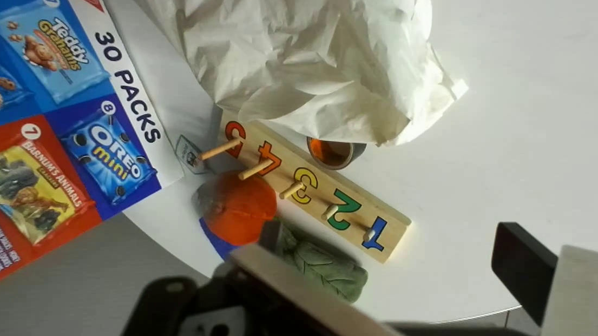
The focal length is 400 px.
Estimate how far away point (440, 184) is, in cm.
33.2
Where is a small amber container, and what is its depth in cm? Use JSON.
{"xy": [334, 152], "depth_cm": 35.4}
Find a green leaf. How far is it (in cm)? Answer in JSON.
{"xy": [325, 269], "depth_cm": 40.1}
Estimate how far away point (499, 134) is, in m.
0.297
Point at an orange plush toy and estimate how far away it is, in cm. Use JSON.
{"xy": [240, 206], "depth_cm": 37.5}
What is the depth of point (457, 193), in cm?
32.9
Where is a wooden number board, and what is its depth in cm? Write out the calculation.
Location: (318, 190)
Endpoints: (223, 130), (399, 243)
Span in the image = √((399 − 223)² + (243 − 130)²) = 209 px
Physical span ≈ 20.9 cm
Distance = focal length × physical span / span in the image = 400 × 20.9 / 209 = 40.0 cm
